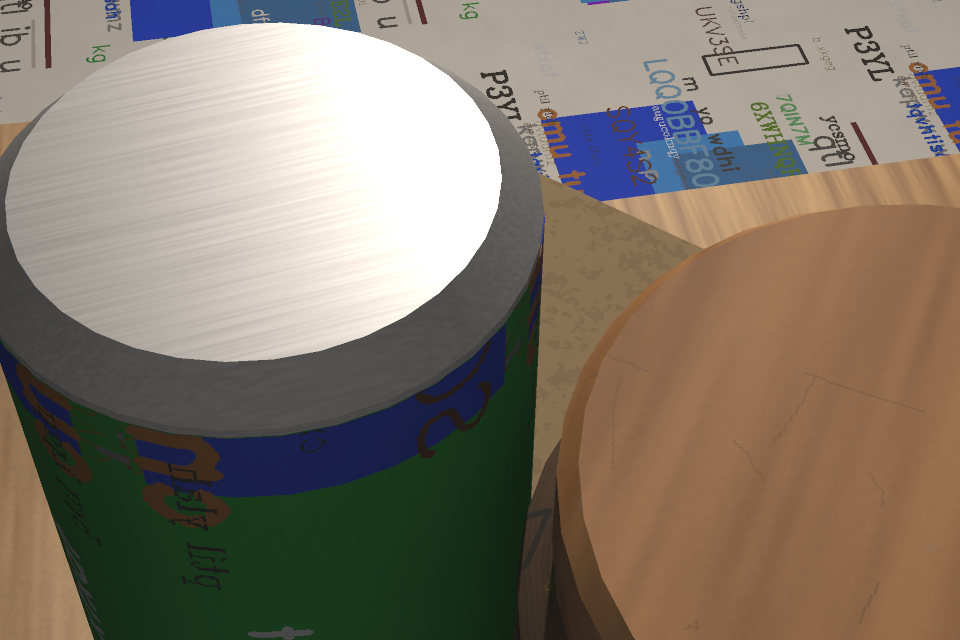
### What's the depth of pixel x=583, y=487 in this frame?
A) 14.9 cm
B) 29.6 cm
A)

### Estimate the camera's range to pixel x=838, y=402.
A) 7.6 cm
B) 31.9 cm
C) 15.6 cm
C)

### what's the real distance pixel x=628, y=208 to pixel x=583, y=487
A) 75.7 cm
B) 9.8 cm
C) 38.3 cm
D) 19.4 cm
D)

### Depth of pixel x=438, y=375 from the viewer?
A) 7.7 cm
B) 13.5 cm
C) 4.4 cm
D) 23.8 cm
B)

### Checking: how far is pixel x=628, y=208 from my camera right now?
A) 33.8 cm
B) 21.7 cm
A)

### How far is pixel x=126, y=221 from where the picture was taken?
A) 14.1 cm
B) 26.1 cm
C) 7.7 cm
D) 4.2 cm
A)

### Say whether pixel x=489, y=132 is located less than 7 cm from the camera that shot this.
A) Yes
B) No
B)

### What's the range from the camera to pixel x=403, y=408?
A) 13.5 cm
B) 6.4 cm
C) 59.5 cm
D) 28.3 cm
A)

